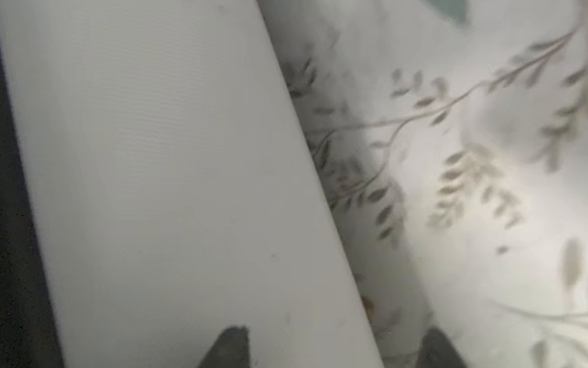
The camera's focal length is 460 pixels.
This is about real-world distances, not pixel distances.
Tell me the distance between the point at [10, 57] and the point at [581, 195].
Looks like 13.2 cm.
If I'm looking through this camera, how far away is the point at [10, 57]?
Roughly 8.9 cm.
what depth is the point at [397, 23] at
Around 13.6 cm.
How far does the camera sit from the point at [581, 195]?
Maybe 11.5 cm.
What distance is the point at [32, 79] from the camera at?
It's 9.2 cm away.
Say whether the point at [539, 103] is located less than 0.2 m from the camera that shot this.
Yes.
